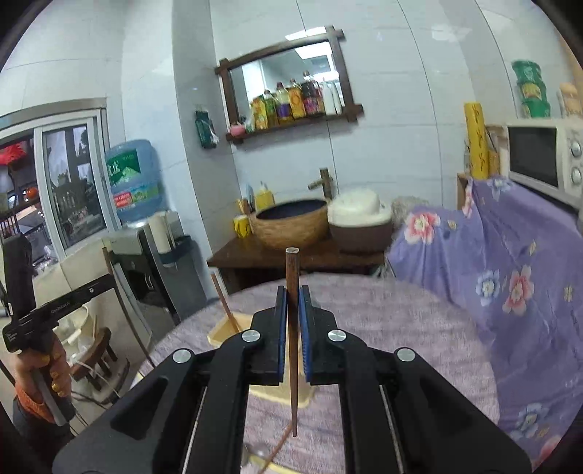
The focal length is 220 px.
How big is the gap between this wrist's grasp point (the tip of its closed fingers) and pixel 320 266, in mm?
713

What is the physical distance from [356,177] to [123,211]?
1.197 m

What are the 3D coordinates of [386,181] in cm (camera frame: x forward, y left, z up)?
(109.1, -49.7, 28.6)

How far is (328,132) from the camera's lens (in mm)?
1080

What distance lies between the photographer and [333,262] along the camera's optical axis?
808 millimetres

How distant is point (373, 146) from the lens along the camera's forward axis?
104.1 centimetres

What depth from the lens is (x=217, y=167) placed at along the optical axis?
113.8 cm

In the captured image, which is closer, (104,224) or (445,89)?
(445,89)

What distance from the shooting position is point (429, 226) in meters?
0.668

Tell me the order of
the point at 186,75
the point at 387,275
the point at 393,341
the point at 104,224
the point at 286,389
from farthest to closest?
1. the point at 104,224
2. the point at 186,75
3. the point at 387,275
4. the point at 393,341
5. the point at 286,389

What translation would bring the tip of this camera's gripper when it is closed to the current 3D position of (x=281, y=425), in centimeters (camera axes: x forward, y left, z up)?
(14.3, 2.0, -27.8)

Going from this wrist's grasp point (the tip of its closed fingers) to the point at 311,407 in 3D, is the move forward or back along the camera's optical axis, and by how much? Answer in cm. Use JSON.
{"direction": "forward", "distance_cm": 17.1}

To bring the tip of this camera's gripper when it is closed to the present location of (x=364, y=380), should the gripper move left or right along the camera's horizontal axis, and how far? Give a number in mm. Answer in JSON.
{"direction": "right", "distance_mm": 20}

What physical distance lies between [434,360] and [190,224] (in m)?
1.119

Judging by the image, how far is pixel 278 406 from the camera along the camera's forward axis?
0.310 metres

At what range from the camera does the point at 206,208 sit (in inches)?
41.32

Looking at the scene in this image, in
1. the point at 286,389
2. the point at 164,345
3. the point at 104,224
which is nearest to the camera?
the point at 286,389

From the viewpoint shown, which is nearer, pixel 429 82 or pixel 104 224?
pixel 429 82

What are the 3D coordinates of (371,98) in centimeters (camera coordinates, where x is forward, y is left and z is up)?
(94.2, -40.6, 70.2)

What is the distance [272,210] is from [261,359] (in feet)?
3.618

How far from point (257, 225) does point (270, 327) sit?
86.1 centimetres

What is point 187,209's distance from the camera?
1.021 m

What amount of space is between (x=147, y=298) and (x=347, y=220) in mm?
1080

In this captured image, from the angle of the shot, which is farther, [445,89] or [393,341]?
[445,89]

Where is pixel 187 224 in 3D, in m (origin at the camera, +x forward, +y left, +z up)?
(1.056, 0.537, 0.054)

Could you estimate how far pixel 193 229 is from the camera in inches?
41.54

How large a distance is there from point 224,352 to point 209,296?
4.173 feet
